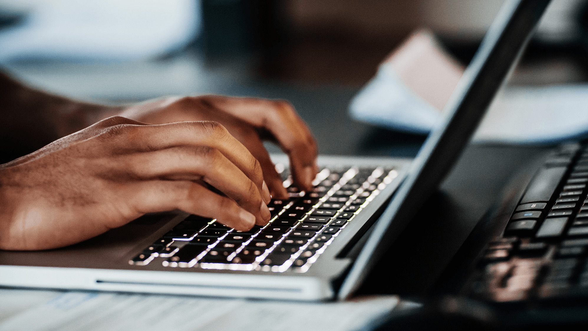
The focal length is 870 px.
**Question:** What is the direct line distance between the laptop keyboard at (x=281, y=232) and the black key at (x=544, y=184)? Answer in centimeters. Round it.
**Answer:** Roughly 21cm in a straight line.

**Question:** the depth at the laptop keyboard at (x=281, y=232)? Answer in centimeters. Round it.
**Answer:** It's roughly 61cm from the lens.

